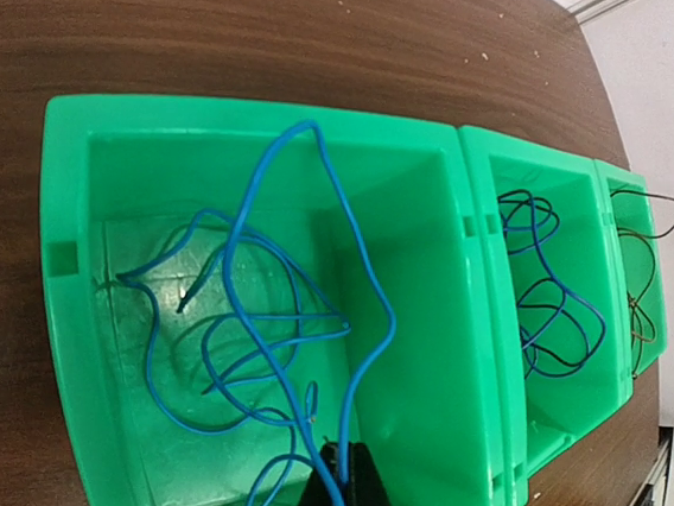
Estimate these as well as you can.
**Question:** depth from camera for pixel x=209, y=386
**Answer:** Around 14.7 centimetres.

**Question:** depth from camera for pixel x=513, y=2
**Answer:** Around 35.0 centimetres.

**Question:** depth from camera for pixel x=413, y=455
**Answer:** Around 14.4 centimetres.

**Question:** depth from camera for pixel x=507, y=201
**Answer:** Around 19.3 centimetres.

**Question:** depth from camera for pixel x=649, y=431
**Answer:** Around 40.4 centimetres.

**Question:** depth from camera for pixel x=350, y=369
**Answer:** Around 17.6 centimetres.

